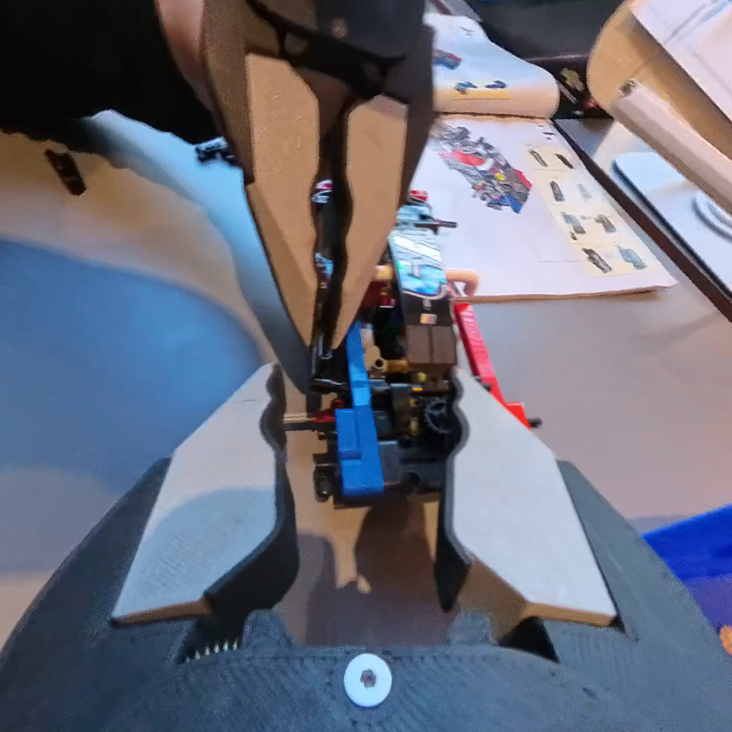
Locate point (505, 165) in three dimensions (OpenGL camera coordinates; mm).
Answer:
(131, 183, -396)

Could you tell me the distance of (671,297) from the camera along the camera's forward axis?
32.9 cm

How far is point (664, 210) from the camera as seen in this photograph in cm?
40.0

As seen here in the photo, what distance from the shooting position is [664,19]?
13.72 inches

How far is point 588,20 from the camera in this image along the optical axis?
1.541 feet

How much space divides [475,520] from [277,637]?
0.134 ft

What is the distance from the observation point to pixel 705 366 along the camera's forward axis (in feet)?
0.946

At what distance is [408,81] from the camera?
0.174 meters

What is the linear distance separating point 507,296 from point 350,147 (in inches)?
6.88

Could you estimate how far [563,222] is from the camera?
1.186 ft

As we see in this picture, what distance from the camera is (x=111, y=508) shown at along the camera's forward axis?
177 millimetres

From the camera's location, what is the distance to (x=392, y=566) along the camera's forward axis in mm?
179

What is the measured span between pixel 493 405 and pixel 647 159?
0.493 m

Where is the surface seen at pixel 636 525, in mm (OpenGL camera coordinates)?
(149, -89, -208)

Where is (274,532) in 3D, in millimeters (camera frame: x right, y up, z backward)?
(-17, -31, -70)
